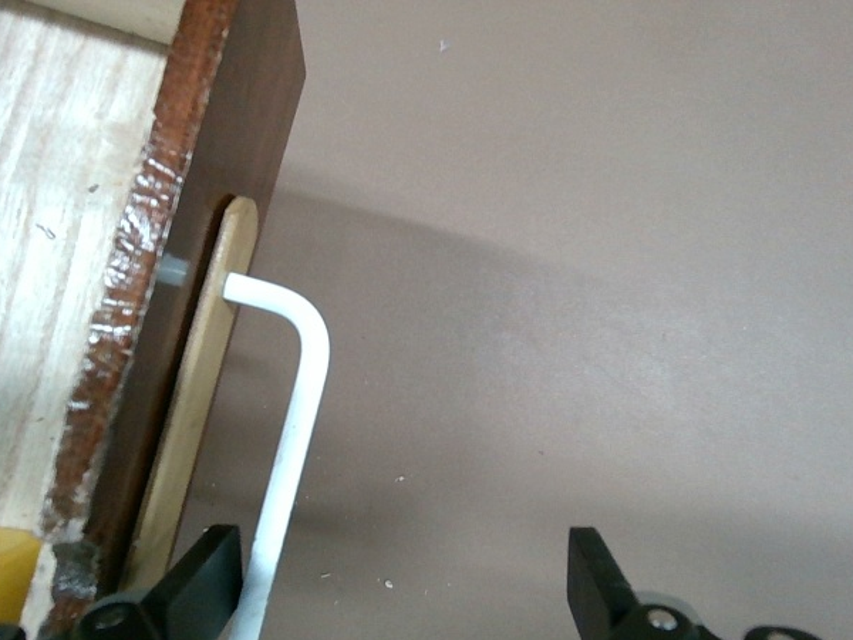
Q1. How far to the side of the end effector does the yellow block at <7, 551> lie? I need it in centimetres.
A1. 11.0 centimetres to the left

